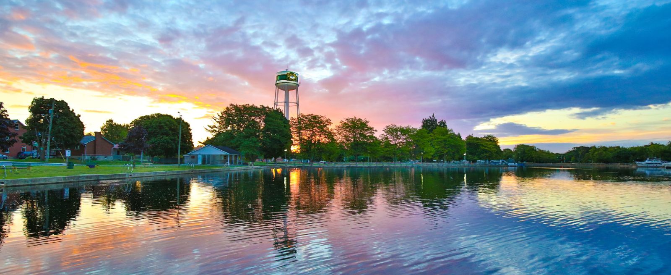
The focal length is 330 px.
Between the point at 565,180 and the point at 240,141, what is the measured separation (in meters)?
54.7

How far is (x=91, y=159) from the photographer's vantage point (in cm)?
5916

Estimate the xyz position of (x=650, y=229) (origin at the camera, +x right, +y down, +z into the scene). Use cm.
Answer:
(1179, 342, 1231)

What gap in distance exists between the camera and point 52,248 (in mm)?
8664

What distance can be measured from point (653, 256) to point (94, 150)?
275 feet

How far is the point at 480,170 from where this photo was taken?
67.8 metres

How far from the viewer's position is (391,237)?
34.2 feet

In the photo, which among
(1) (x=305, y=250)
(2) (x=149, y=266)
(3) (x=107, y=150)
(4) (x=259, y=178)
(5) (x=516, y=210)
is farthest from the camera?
(3) (x=107, y=150)

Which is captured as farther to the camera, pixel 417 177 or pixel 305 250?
pixel 417 177

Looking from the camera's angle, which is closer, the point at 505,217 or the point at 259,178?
the point at 505,217

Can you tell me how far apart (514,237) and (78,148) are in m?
77.8

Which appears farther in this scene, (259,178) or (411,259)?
(259,178)

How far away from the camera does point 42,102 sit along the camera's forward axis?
51.4m

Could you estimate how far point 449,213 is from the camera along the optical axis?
48.4ft

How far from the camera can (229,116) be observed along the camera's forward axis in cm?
7369

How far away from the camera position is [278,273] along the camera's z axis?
718 centimetres

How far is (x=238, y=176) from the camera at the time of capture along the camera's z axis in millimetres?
37531

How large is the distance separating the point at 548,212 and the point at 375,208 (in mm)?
8034

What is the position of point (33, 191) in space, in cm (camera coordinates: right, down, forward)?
(-1817, 325, 1980)

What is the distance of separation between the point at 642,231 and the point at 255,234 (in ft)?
45.4

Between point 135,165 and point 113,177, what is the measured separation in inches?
692

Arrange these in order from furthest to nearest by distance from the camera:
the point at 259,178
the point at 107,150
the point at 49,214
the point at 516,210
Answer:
1. the point at 107,150
2. the point at 259,178
3. the point at 516,210
4. the point at 49,214

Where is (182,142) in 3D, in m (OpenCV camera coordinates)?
(-32.22, 1.15, 69.19)
